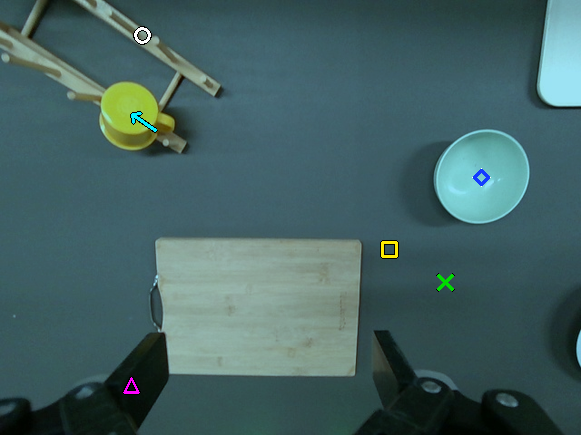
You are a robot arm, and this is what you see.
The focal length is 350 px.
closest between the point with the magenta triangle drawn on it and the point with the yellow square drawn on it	the point with the magenta triangle drawn on it
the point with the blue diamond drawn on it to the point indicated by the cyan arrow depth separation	11 cm
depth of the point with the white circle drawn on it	48 cm
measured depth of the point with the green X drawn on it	59 cm
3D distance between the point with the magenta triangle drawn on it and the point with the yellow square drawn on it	51 cm
